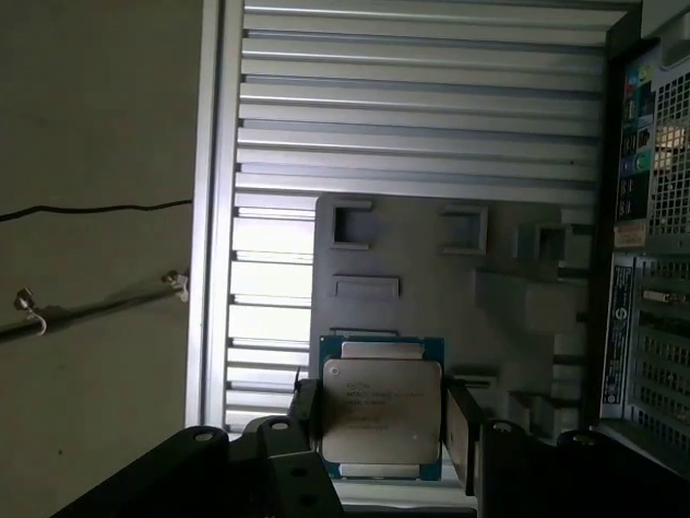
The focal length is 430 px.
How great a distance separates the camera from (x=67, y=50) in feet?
4.00

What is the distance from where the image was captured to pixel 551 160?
0.38 m

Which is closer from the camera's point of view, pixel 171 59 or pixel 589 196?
pixel 589 196

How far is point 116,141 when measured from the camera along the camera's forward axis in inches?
48.09

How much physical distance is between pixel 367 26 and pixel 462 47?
0.283ft

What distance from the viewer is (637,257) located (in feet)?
1.18

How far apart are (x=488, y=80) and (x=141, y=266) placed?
3.672ft

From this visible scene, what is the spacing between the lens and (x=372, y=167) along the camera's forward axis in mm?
386

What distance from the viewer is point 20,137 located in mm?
1222

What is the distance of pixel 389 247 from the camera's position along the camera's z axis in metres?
0.38

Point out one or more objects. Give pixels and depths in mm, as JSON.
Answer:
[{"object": "cpu", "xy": [382, 415], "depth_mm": 154}]

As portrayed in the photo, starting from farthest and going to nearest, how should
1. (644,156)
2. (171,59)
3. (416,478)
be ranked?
(171,59) > (644,156) > (416,478)

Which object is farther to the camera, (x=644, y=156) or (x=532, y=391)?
(x=532, y=391)

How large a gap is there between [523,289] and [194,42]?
1258mm

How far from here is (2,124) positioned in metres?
1.22

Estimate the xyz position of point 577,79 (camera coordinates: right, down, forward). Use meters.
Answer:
(0.206, -0.159, 0.380)

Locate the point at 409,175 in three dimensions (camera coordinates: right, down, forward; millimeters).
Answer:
(58, -74, 386)

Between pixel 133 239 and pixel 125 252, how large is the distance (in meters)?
0.05
